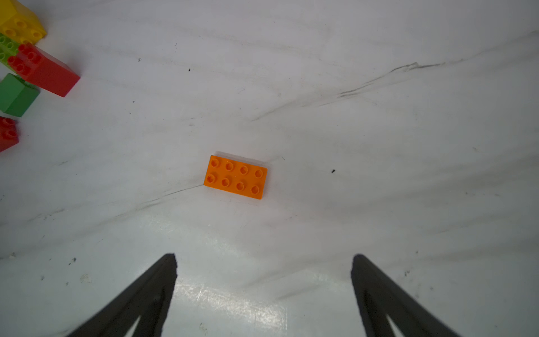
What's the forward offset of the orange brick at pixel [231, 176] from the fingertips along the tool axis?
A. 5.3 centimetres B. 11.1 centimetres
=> B
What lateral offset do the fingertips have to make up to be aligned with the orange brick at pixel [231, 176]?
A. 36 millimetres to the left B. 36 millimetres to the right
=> A
